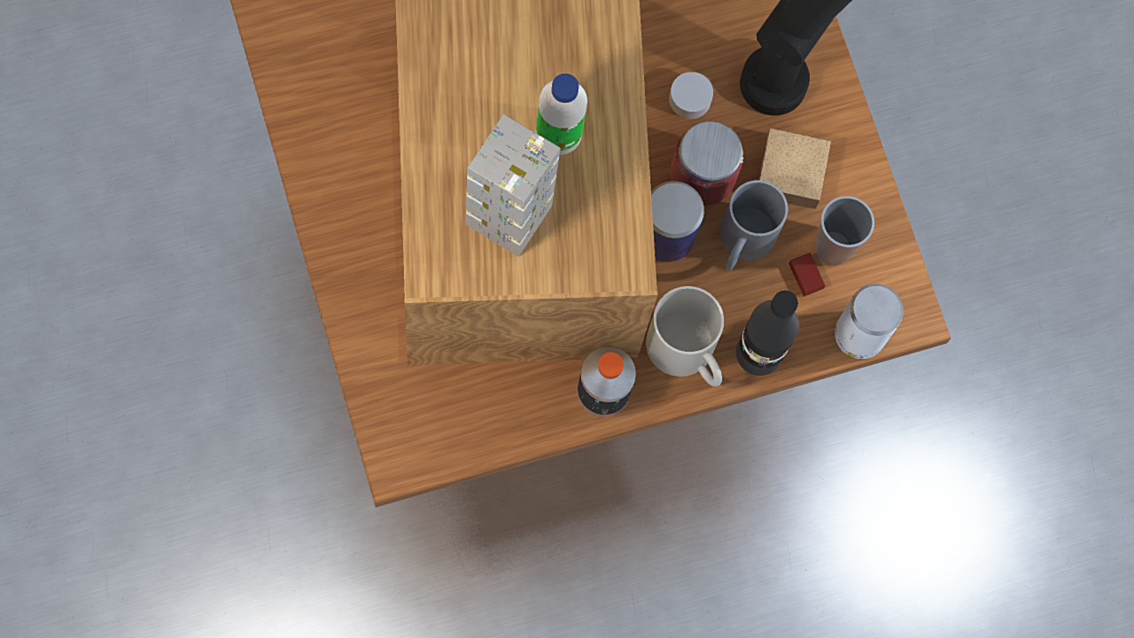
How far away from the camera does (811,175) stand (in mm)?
2995

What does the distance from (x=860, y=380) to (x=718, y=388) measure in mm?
716

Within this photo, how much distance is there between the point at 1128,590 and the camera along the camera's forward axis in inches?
139.73

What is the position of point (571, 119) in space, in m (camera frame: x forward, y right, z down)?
(2.618, 0.005, -0.223)

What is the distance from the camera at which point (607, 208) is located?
2.707m

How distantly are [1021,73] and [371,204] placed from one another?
1.274 meters

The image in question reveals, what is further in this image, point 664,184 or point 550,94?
point 664,184

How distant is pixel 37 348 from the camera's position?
11.682ft

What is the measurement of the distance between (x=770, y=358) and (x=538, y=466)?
760 millimetres

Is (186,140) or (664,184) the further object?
(186,140)

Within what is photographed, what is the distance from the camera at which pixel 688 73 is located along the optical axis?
3.033 metres

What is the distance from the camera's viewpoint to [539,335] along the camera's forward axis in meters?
2.828

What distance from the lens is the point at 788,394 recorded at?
11.823 ft

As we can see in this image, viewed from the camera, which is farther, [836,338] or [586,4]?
[836,338]

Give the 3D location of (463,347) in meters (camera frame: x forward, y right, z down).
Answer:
(2.867, -0.126, 0.035)

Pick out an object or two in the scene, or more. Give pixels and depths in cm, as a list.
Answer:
- mug [753,221]: 300.7 cm
- bottle [562,112]: 260.8 cm

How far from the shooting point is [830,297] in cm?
299.0

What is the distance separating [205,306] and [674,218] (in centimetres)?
98.8
